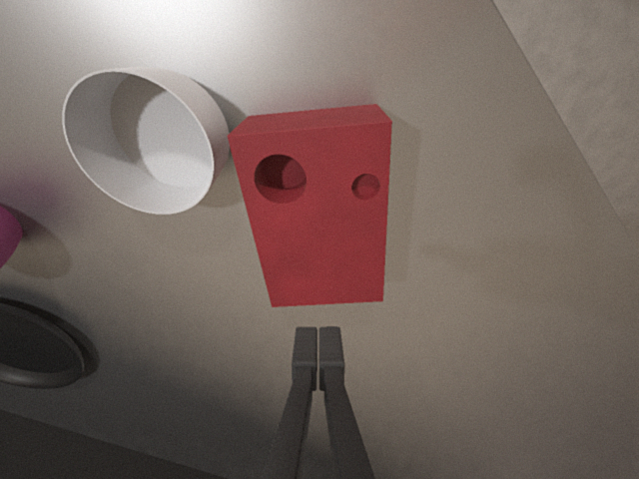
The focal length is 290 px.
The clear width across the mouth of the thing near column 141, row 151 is 10.8 centimeters.
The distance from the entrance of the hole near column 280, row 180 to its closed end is 3.2 centimeters.
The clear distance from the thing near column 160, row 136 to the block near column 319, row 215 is 1.9 centimeters.
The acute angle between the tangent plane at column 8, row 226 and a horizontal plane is 70°.
